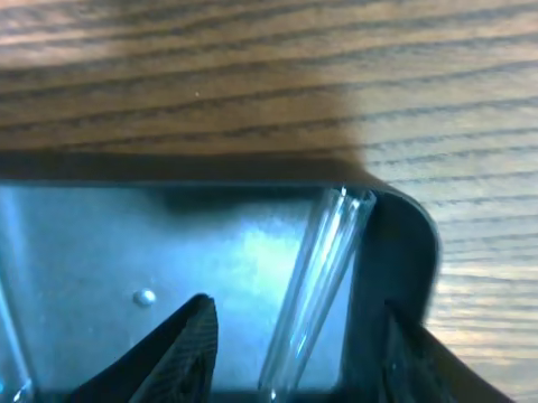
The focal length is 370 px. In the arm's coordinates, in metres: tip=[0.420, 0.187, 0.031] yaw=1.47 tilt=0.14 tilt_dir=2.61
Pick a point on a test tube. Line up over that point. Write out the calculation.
Test tube: at (343, 207)
Spot straight below the gripper: (289, 249)
Offset right in the image ≈ 0.018 m
Offset up in the image ≈ 0.017 m
Image right, in the arm's axes = (cos(yaw), sin(yaw)) = (cos(1.47), sin(1.47)) = (0.101, 0.995)
Image up, in the arm's axes = (-sin(yaw), cos(yaw)) = (-0.995, 0.101)
Move = offset right × image right + offset up × image up = 0.018 × (0.101, 0.995) + 0.017 × (-0.995, 0.101) = (-0.015, 0.020) m
Target = tip + move = (0.420, 0.187) + (-0.015, 0.020) = (0.405, 0.207) m
Distance to move = √((-0.015)² + 0.020²) = 0.025 m
Lined up to begin with (within 0.02 m)? 0.025 ≥ 0.02, so no
